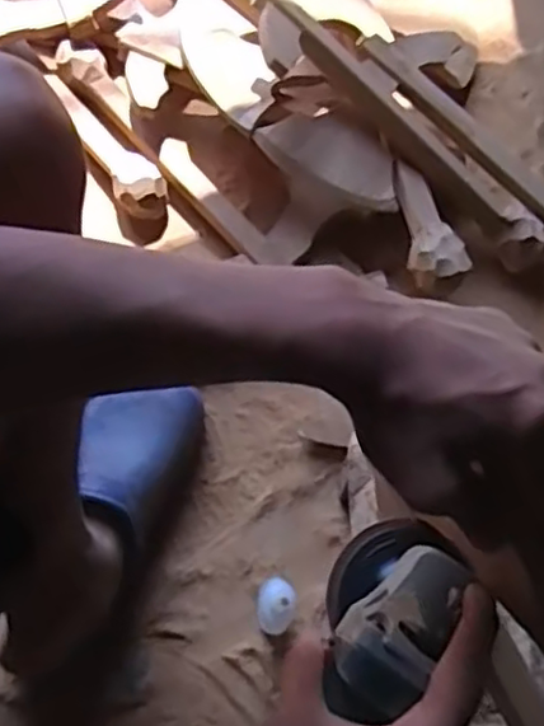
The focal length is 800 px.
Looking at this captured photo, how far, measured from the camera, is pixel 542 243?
78.6 cm

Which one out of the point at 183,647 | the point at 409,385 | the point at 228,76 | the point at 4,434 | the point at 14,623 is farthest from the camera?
the point at 228,76

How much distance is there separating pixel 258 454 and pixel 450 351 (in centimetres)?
45.5

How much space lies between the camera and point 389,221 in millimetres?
820

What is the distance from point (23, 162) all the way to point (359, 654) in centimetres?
28.0

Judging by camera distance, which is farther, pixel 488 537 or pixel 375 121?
pixel 375 121

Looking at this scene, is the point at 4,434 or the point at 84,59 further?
the point at 84,59

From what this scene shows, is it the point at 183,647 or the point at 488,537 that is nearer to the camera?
the point at 488,537

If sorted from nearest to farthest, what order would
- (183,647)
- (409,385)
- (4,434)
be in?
(409,385) < (4,434) < (183,647)

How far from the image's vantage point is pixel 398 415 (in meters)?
0.336

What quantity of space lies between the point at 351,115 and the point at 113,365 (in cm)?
52.8

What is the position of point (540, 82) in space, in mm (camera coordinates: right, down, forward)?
(312, -326, 895)

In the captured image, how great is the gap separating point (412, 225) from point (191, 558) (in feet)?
1.241

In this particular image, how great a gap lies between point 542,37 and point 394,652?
2.601ft

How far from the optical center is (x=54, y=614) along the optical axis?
0.653 m

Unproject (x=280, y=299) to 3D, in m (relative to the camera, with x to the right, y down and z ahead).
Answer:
(0.004, -0.027, 0.335)

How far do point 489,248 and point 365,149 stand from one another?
16.4 centimetres

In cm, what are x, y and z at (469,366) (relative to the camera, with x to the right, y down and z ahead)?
(8.4, 0.1, 33.8)

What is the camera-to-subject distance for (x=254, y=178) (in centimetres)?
92.5

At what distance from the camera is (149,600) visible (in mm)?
732

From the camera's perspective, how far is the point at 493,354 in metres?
0.346

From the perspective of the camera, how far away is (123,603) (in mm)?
735

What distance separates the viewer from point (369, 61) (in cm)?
80.2
